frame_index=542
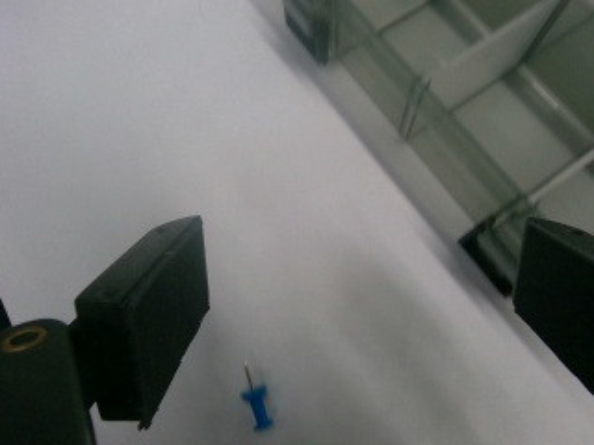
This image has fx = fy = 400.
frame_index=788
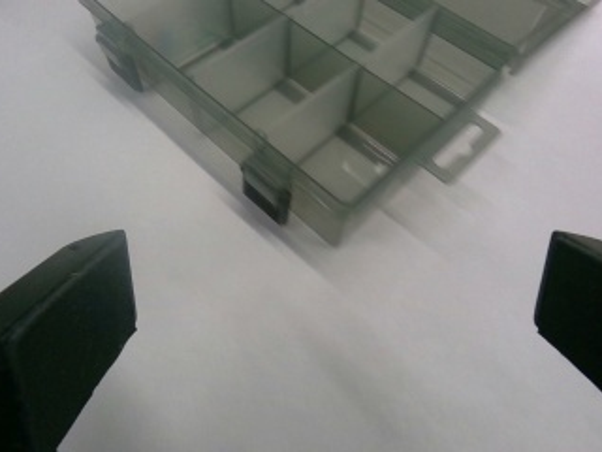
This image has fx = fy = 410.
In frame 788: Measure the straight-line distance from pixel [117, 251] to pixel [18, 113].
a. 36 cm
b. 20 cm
b. 20 cm
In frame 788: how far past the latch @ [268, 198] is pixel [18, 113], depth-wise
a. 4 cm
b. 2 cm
a. 4 cm
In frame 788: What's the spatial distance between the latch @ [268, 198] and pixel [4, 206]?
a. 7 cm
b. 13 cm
b. 13 cm
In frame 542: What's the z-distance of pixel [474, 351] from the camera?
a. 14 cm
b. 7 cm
a. 14 cm
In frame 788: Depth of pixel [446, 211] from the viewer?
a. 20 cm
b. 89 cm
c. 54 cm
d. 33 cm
a. 20 cm
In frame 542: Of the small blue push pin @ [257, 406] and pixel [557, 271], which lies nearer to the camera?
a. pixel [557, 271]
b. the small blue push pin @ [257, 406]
a. pixel [557, 271]
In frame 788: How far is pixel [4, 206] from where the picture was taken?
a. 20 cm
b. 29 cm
a. 20 cm
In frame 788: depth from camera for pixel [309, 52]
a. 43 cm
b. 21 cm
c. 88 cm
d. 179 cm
b. 21 cm
